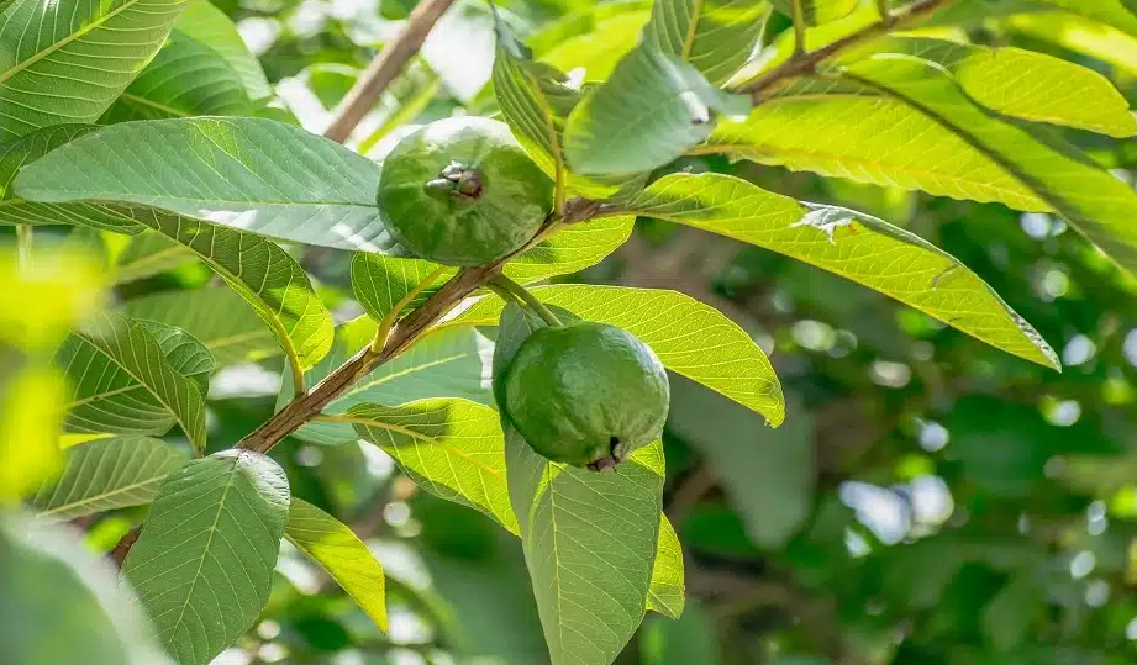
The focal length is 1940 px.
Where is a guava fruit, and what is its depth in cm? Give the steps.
Pixel: (463, 193)
Endpoints: (379, 185), (552, 199)
Apparent size = sqrt((552 - 379)^2 + (199 - 185)^2) = 174 px
Actual size ≈ 4.6 cm
Depth = focal length * actual size / apparent size = 1940 * 4.6 / 174 = 51.3 cm
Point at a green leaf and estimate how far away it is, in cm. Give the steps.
Pixel: (847, 252)
Endpoints: (658, 181), (1054, 355)
Apparent size = sqrt((1054 - 658)^2 + (355 - 181)^2) = 433 px
Actual size ≈ 12.0 cm
Depth = focal length * actual size / apparent size = 1940 * 12.0 / 433 = 53.8 cm
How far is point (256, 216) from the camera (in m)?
0.523
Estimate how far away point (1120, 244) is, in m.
0.526
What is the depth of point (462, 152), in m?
0.521
